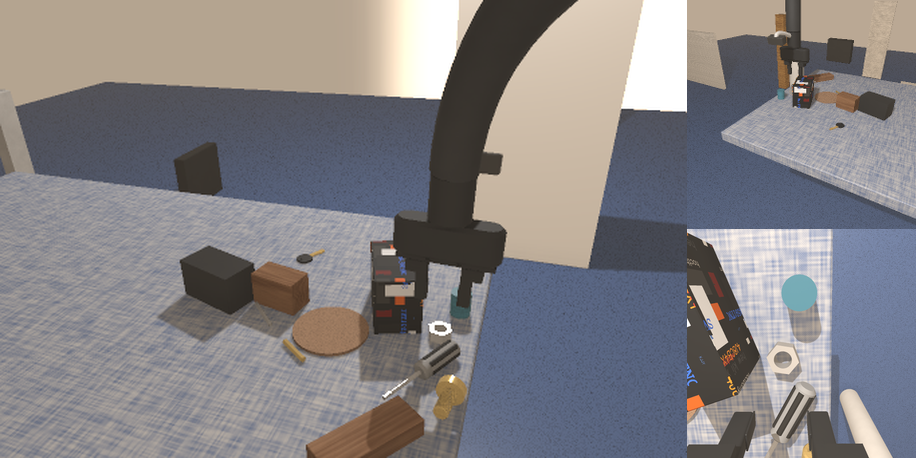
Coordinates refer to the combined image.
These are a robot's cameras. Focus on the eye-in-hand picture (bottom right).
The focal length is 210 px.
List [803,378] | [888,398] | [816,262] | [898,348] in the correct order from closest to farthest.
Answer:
1. [816,262]
2. [803,378]
3. [898,348]
4. [888,398]

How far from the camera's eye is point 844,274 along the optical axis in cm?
87.8

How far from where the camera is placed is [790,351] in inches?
7.35

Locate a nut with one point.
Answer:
(780, 365)

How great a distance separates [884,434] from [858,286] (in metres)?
0.741

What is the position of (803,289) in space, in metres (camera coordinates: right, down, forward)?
(0.001, -0.039, 0.155)

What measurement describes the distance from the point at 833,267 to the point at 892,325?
1.177 feet

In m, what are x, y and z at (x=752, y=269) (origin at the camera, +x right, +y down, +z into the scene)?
(-0.043, -0.064, 0.182)

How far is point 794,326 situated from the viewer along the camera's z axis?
0.195m

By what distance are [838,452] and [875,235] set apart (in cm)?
92.6

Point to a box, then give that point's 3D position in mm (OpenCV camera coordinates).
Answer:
(690, 327), at (-63, -9, 117)

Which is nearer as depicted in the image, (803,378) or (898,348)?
(803,378)

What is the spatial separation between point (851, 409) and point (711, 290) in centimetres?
81.8

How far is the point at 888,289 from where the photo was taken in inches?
35.21

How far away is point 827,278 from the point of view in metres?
0.184

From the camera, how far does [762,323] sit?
194mm

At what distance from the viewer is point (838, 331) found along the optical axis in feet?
3.080

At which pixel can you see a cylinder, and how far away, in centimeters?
(799, 292), 15.6 centimeters

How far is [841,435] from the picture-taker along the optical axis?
107.4 centimetres

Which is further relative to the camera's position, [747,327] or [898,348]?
[898,348]

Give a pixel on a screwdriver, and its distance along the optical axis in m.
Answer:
[792,414], 0.193 m
